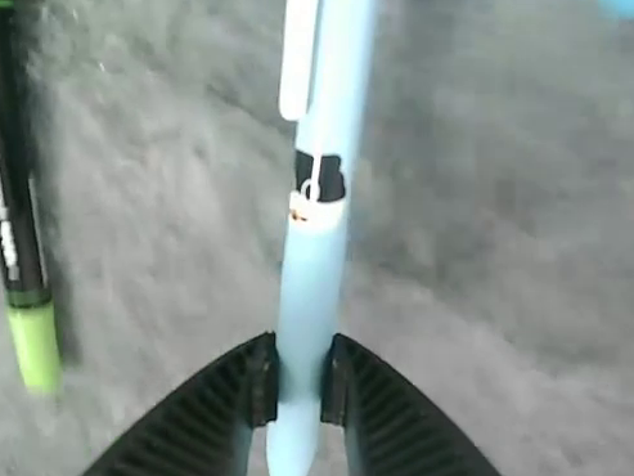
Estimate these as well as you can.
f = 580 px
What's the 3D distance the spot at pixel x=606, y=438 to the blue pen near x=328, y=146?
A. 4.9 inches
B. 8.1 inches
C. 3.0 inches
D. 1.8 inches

A. 4.9 inches

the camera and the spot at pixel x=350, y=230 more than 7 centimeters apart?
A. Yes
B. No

A. Yes

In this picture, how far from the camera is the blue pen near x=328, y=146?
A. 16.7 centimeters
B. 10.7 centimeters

B. 10.7 centimeters

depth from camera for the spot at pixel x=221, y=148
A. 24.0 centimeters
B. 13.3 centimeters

B. 13.3 centimeters

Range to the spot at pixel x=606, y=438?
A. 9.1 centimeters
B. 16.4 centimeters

B. 16.4 centimeters

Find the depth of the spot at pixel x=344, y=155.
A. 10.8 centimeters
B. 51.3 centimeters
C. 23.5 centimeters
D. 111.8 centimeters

A. 10.8 centimeters

